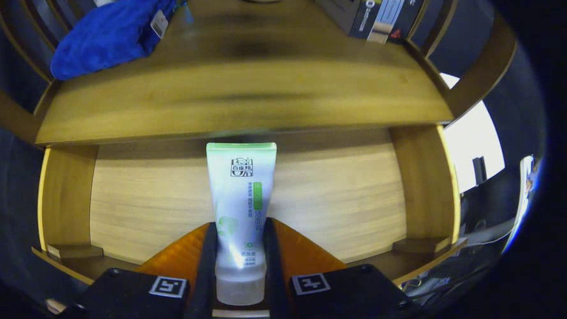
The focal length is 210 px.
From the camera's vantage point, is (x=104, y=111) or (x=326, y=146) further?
(x=326, y=146)

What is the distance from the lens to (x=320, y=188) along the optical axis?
29.0 centimetres

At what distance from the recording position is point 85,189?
0.209 metres

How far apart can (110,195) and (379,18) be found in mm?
494

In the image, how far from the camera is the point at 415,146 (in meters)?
0.271

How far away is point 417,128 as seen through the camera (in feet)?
0.852

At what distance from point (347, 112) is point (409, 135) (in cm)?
16.7

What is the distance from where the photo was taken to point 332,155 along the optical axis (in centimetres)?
31.0

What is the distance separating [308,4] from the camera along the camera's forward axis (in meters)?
0.273

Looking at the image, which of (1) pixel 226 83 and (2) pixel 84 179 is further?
(2) pixel 84 179

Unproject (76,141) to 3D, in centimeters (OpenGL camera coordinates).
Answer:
(-22.4, 1.7, -14.4)

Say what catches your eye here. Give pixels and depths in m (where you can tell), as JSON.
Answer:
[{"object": "open drawer", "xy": [337, 193], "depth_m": 0.290}, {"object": "blue towel", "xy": [107, 36], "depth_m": 0.133}, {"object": "countertop", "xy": [241, 91], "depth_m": 0.183}, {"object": "tube", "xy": [240, 211]}]

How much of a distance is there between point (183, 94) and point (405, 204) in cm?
36.3

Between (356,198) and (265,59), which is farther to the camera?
(356,198)

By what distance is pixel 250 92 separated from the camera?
183 mm

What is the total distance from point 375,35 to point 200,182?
352 millimetres

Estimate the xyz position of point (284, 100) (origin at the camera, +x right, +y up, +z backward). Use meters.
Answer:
(0.002, 0.061, -0.183)

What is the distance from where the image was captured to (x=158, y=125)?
0.162 metres
